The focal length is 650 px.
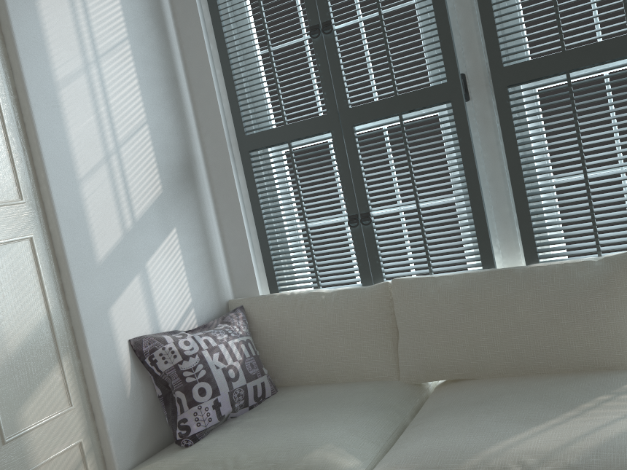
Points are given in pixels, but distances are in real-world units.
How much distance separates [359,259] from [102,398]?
97cm

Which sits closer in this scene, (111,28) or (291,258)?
(111,28)

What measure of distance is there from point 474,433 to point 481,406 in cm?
18

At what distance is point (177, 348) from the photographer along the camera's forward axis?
82.1 inches

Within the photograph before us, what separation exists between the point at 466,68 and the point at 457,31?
0.41 ft

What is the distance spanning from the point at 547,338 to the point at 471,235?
0.41m

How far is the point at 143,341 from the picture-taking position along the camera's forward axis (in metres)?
2.07

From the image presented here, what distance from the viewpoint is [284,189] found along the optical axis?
251 centimetres

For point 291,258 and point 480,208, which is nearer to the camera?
point 480,208

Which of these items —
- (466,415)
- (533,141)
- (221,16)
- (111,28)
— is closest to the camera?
(466,415)

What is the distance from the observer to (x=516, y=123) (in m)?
2.03

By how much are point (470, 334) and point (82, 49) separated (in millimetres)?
1523

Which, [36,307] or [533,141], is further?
[533,141]

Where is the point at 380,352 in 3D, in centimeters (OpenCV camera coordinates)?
(23, 40, 219)

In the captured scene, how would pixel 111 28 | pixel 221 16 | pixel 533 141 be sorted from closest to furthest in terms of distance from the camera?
pixel 533 141, pixel 111 28, pixel 221 16

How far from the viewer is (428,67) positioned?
2169 mm

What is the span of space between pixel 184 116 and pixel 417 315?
116cm

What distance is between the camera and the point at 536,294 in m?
1.96

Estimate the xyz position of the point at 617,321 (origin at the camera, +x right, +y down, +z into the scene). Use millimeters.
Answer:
(861, 246, 1847)

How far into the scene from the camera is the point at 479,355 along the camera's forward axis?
6.61 ft

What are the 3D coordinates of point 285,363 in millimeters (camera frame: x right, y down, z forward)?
(-102, 468, 2344)

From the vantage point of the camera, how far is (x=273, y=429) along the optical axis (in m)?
1.95

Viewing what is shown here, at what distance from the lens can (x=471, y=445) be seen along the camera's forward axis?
1.59m
